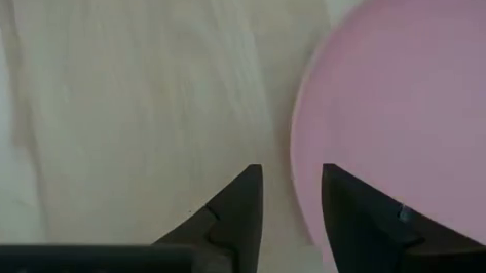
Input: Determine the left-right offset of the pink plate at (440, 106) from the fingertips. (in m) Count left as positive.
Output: -0.094
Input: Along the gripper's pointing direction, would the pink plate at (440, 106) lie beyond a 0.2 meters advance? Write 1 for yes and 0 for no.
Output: 0
